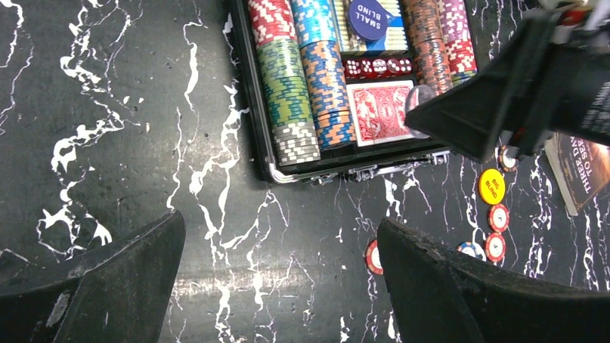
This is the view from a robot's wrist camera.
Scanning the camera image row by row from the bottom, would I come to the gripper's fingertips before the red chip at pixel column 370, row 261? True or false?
false
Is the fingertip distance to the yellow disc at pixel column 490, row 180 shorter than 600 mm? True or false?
true
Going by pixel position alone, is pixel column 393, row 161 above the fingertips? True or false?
true
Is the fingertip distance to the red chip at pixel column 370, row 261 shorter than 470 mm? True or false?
true
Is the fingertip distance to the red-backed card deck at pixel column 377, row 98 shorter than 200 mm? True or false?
false
